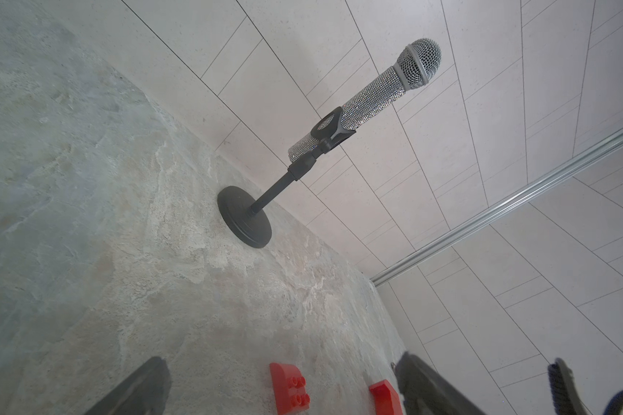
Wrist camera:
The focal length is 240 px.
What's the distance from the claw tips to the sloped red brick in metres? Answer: 0.182 meters
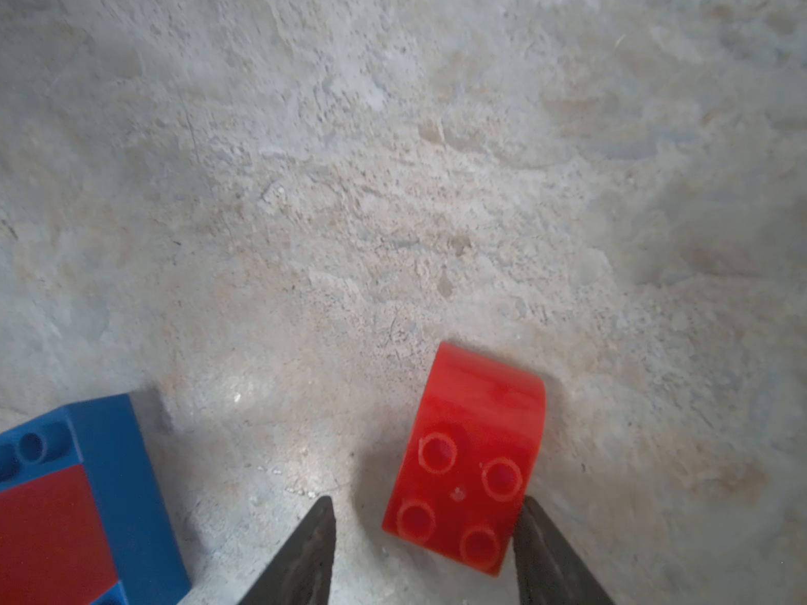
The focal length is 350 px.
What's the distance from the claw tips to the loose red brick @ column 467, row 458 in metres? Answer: 0.021 meters
